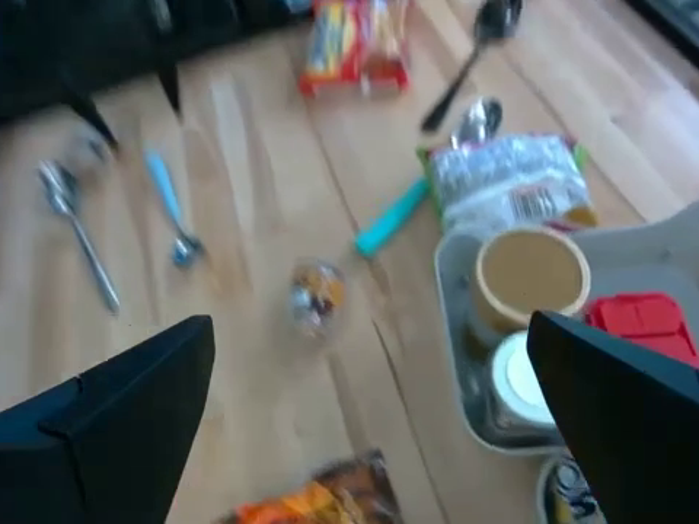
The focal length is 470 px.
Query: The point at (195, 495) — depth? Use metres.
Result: 0.331 metres
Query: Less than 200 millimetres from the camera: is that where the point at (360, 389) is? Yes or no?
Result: no
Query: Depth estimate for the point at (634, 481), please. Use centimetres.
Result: 7.7 centimetres
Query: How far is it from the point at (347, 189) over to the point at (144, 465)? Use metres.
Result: 0.377 metres
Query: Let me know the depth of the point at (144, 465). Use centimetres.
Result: 7.5 centimetres
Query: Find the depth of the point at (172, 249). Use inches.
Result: 17.2 inches
